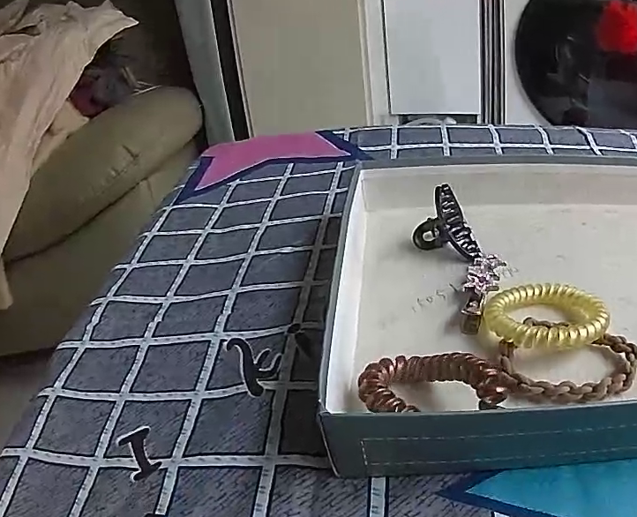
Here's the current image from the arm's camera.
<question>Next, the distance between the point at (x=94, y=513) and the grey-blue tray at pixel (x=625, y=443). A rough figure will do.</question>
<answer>21 cm</answer>
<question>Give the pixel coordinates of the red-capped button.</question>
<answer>I can't tell, because I don't see any red-capped button.</answer>
